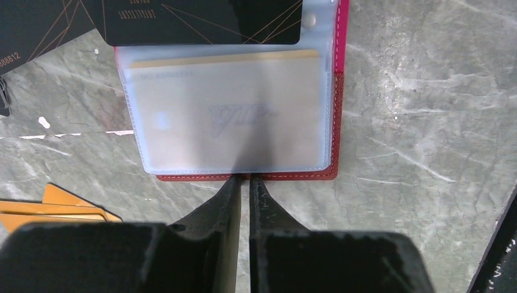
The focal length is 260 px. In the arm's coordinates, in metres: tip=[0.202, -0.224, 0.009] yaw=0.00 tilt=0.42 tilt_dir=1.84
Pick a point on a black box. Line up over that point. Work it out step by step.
Black box: pixel (42, 24)
Where the gripper would land: (247, 175)
Offset right in the image ≈ -0.093 m
Offset up in the image ≈ 0.079 m
Image right, in the arm's axes = (cos(yaw), sin(yaw)) = (cos(0.00), sin(0.00)) = (1.000, 0.000)
Image up, in the arm's axes = (-sin(yaw), cos(yaw)) = (0.000, 1.000)
Move = offset right × image right + offset up × image up = -0.093 × (1.000, 0.000) + 0.079 × (0.000, 1.000) = (-0.093, 0.079) m
Target = tip + move = (0.202, -0.224) + (-0.093, 0.079) = (0.109, -0.145) m
Distance to move = √((-0.093)² + 0.079²) = 0.122 m
Lined up to begin with (within 0.02 m)? 0.122 ≥ 0.02, so no
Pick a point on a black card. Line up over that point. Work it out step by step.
Black card: pixel (135, 22)
Where the gripper would land: (247, 175)
Offset right in the image ≈ -0.041 m
Offset up in the image ≈ 0.080 m
Image right, in the arm's axes = (cos(yaw), sin(yaw)) = (cos(0.00), sin(0.00)) = (1.000, 0.000)
Image up, in the arm's axes = (-sin(yaw), cos(yaw)) = (0.000, 1.000)
Move = offset right × image right + offset up × image up = -0.041 × (1.000, 0.000) + 0.080 × (0.000, 1.000) = (-0.041, 0.080) m
Target = tip + move = (0.202, -0.224) + (-0.041, 0.080) = (0.161, -0.144) m
Distance to move = √((-0.041)² + 0.080²) = 0.090 m
Lined up to begin with (within 0.02 m)? 0.090 ≥ 0.02, so no
